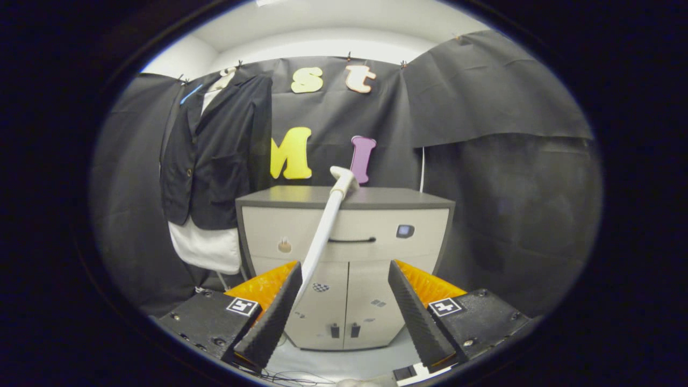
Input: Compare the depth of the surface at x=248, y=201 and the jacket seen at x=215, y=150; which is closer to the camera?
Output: Going with the surface at x=248, y=201.
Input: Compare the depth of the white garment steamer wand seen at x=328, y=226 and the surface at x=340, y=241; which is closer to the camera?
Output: Going with the white garment steamer wand seen at x=328, y=226.
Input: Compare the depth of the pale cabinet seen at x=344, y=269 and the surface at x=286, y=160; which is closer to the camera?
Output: Going with the pale cabinet seen at x=344, y=269.
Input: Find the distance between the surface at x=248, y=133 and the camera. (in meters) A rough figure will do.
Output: I'd estimate 0.44 meters.
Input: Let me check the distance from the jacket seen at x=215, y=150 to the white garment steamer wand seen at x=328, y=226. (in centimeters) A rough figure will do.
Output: 44 centimeters
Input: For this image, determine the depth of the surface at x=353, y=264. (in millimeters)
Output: 380 millimeters, roughly.
